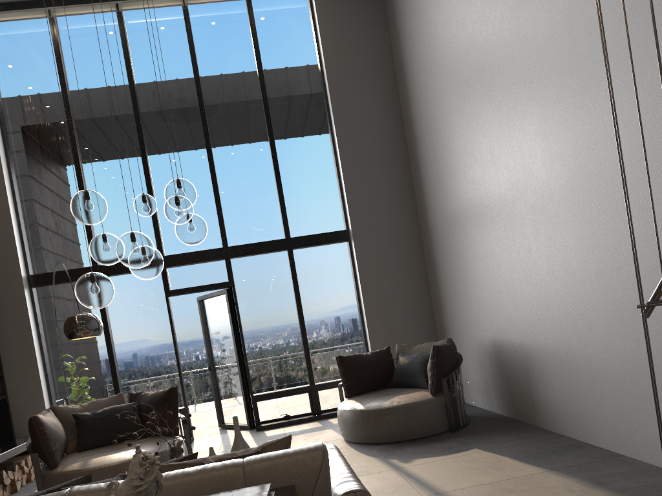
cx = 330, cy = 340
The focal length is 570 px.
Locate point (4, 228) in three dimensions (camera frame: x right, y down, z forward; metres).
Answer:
(-4.11, -1.41, 7.14)

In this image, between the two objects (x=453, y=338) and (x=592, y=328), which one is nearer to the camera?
(x=592, y=328)

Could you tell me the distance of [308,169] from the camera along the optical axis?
7877 mm

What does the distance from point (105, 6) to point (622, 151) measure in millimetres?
6899

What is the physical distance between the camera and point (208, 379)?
1226 centimetres

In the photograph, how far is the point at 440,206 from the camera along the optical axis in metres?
6.89

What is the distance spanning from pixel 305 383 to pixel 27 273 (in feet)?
12.8

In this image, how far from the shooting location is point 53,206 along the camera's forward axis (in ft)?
24.5

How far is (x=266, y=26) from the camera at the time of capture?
7.79m

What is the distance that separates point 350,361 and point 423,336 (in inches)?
67.2

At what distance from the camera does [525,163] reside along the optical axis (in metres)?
4.74

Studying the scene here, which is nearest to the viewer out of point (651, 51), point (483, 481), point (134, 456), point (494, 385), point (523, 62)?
point (134, 456)

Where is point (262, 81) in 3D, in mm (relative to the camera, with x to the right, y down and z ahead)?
(-926, -3519, 7682)

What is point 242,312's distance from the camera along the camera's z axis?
306 inches

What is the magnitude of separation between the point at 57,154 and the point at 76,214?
443cm

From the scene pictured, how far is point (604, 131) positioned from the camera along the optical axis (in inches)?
145

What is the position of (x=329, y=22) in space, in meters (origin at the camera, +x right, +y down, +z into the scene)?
(-0.02, -4.29, 7.63)

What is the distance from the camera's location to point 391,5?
7458mm

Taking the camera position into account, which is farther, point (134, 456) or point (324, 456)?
point (324, 456)

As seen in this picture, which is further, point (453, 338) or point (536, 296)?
point (453, 338)

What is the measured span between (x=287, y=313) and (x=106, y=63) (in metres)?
4.09

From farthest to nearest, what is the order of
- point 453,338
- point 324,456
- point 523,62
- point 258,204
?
point 258,204 > point 453,338 > point 523,62 > point 324,456

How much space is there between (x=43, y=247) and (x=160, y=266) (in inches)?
175
